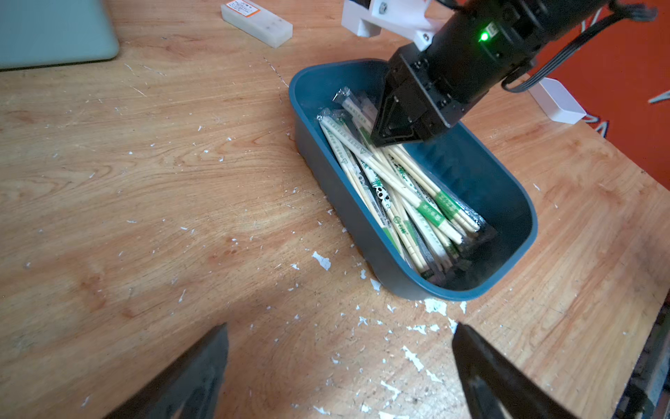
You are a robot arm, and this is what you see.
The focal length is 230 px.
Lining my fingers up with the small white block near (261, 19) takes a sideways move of 12 cm left.
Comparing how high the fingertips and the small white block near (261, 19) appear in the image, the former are lower.
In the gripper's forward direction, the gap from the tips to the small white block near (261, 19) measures 37 cm.
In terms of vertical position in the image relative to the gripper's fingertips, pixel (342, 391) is further down.
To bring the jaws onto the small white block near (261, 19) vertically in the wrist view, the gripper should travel 16 cm up.
